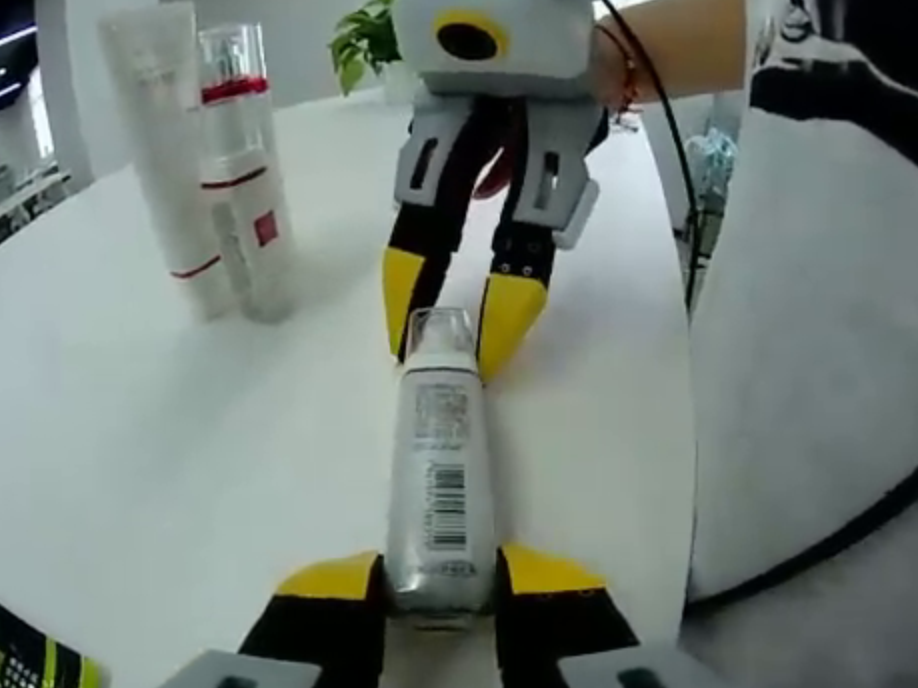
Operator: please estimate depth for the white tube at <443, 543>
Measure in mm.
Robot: 100mm
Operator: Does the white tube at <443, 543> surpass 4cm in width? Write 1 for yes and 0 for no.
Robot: 0
